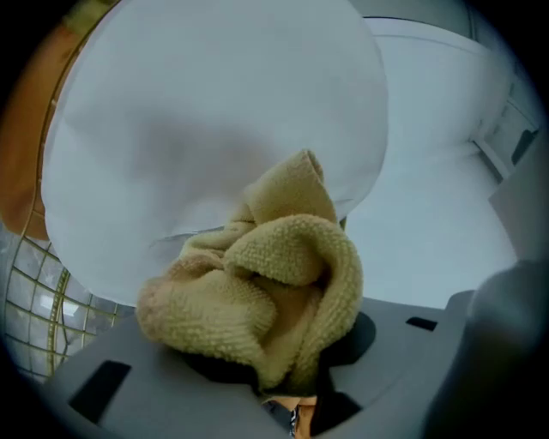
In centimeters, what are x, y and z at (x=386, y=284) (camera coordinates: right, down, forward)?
(70.8, 41.0, 61.3)

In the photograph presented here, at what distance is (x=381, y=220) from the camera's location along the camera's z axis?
0.77 meters

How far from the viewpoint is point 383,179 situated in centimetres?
85.6

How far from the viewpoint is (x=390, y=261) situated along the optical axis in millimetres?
656

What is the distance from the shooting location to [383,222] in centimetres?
75.4

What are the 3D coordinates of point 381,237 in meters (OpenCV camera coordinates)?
(0.727, 0.127, 0.729)

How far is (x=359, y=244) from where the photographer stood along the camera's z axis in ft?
2.56

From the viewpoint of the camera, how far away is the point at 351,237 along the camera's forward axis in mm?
821

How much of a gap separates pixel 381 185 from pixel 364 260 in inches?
24.25

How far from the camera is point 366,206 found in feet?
2.79

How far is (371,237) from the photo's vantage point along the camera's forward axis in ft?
2.49
